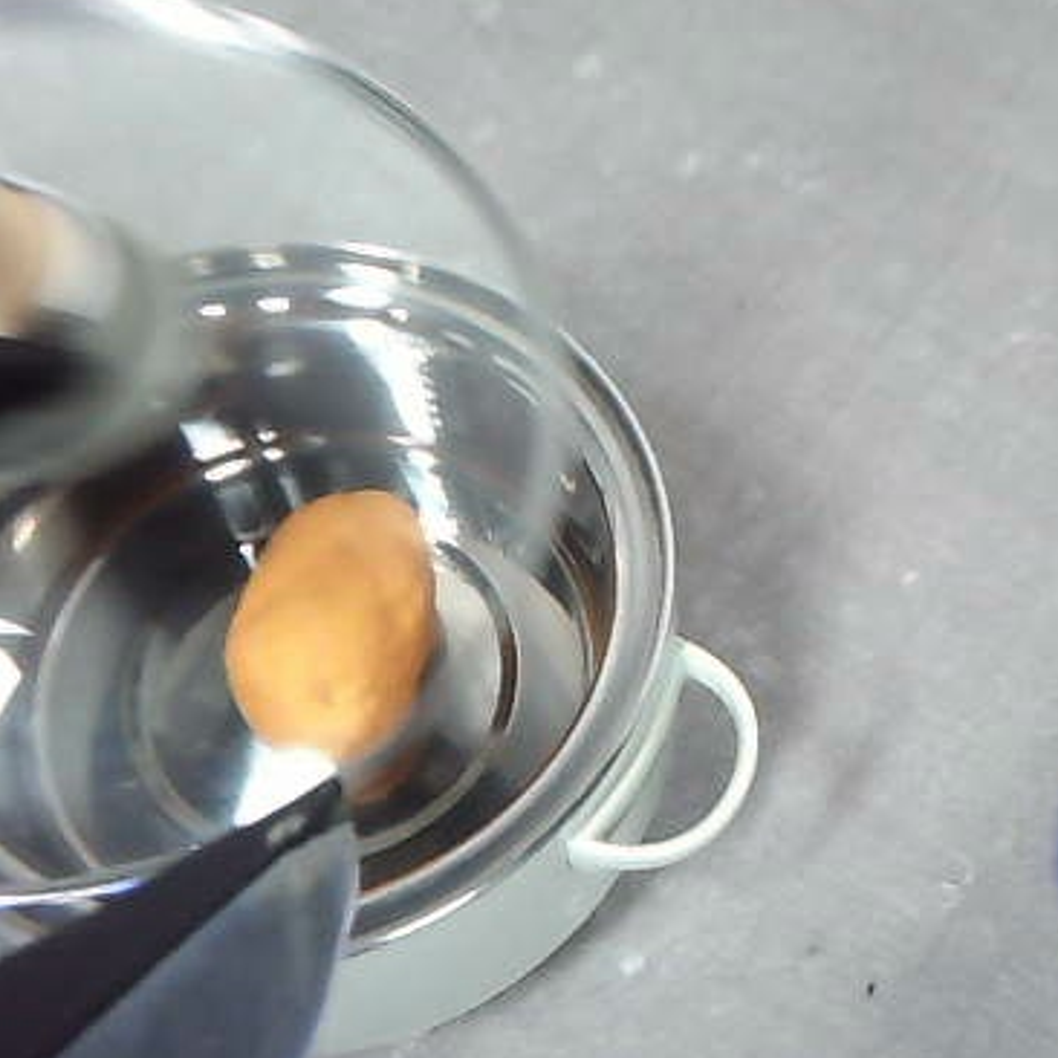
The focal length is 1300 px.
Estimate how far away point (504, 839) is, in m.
0.349
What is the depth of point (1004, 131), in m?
0.665
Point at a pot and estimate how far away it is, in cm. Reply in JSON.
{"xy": [646, 550], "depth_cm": 39.2}
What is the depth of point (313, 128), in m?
0.624
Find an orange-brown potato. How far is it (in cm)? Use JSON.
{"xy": [336, 628], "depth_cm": 40.4}
